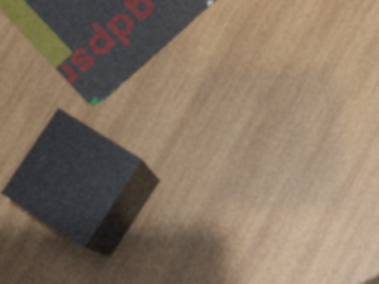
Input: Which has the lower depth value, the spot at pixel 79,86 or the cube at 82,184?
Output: Looks like the cube at 82,184.
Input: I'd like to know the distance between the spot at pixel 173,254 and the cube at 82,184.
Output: 3.5 centimetres or so.
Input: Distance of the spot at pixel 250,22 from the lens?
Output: Roughly 20.6 centimetres from the viewpoint.
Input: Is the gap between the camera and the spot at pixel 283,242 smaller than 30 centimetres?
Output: Yes
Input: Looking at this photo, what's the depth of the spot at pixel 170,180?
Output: It's about 19.7 centimetres away.
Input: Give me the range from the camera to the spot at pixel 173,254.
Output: Depth: 19.2 centimetres.
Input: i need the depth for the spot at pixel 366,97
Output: Approximately 19.6 centimetres.
